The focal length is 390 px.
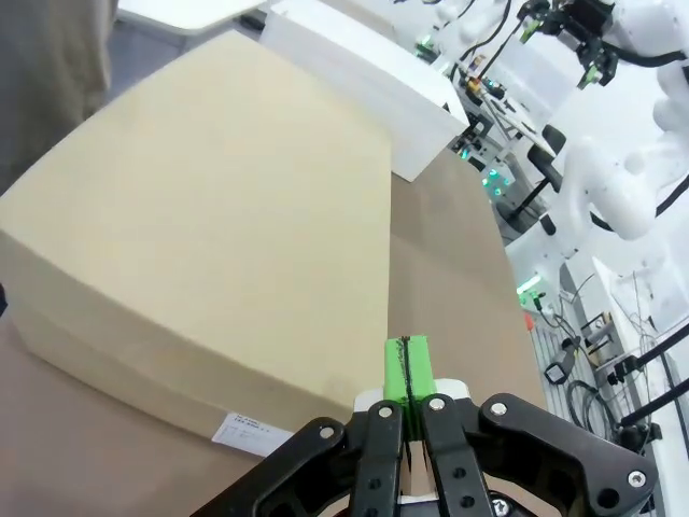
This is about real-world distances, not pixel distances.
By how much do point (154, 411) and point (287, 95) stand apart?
28.2 cm

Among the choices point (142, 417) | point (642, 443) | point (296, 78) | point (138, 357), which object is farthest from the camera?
point (642, 443)

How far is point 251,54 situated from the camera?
1.117 ft

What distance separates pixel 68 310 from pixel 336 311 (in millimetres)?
139

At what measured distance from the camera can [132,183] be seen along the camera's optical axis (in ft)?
0.581

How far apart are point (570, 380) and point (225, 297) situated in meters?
0.898

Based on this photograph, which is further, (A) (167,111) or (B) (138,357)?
(A) (167,111)

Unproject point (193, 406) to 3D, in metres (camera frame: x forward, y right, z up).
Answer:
(0.196, -0.084, -0.078)

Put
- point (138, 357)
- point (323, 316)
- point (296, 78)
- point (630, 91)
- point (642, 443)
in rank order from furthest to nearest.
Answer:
point (630, 91), point (642, 443), point (296, 78), point (323, 316), point (138, 357)

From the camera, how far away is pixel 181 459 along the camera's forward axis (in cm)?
22.4

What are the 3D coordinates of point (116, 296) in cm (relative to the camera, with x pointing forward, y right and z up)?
(14.1, -9.4, -1.3)

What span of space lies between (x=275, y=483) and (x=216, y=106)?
0.254 meters

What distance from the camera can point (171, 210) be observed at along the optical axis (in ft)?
0.602

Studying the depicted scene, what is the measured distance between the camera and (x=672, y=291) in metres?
0.868

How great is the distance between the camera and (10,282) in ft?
0.462

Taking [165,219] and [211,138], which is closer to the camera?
[165,219]

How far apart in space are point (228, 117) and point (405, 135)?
1.246 ft

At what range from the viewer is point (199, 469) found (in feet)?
0.743

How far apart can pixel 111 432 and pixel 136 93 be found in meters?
0.223

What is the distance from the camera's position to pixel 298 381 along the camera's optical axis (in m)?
0.170

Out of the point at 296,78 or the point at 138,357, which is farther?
the point at 296,78

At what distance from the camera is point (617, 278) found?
108.7cm

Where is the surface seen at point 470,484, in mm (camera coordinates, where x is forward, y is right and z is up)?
(74, 28, -48)
